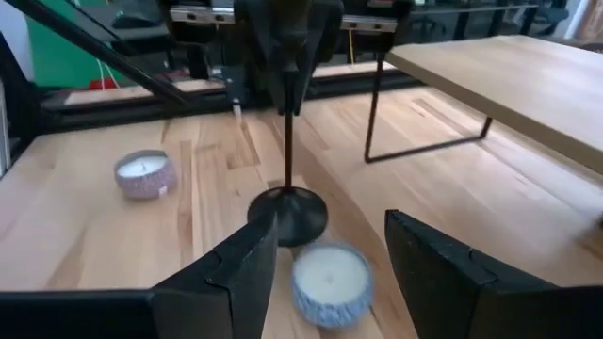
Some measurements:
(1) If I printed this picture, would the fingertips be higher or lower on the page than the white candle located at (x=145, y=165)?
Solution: lower
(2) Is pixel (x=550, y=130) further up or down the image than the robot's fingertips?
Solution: up
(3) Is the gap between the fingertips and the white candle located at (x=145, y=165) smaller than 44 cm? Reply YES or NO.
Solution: YES
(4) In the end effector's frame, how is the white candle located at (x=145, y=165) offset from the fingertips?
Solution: left by 19.7 cm, then down by 6.2 cm, then forward by 23.2 cm
